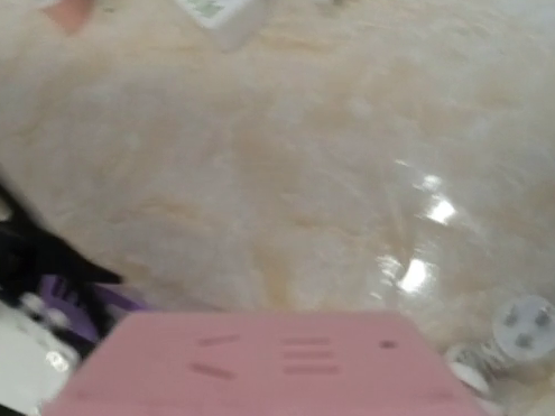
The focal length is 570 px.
range to point (444, 83) = 357 mm
point (133, 112) observed depth = 436 mm
point (262, 332) camera range = 97 mm
point (486, 70) minus point (267, 362) depth = 268 mm
